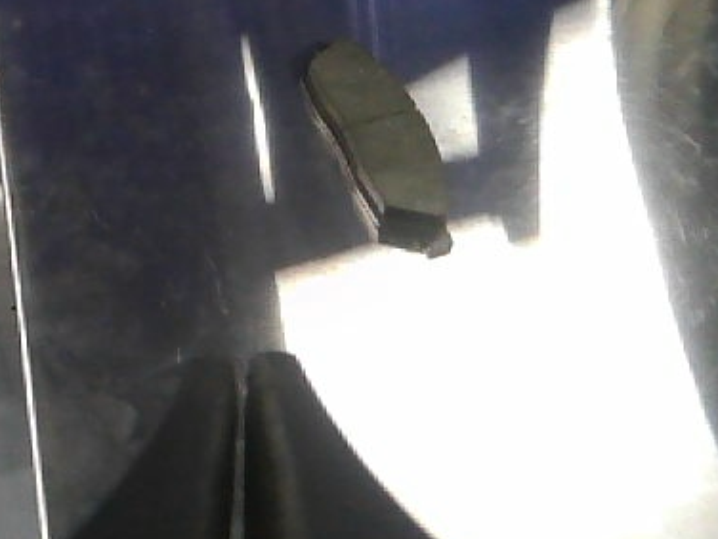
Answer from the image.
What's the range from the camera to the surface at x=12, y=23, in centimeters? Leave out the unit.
39.4

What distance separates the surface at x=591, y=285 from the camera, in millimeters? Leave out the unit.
351

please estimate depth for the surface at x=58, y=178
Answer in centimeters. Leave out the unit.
34.7

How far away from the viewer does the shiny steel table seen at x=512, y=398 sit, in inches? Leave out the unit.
12.6

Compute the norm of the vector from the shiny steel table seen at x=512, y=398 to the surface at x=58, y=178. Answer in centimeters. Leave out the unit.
18.2

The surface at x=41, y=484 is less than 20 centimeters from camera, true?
No

